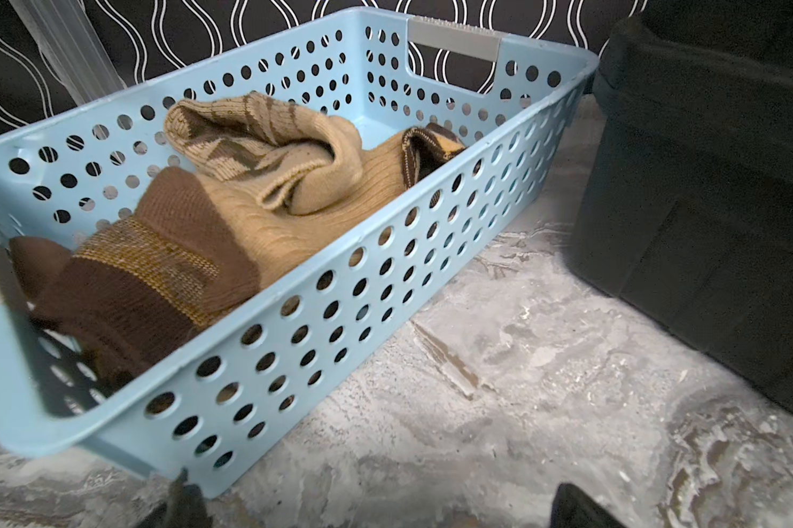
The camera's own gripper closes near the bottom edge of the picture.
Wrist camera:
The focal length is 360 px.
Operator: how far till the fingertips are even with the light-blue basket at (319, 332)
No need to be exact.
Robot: 2 inches
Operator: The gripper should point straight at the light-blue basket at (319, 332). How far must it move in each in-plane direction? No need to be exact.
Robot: Left: 1 inch, up: 1 inch
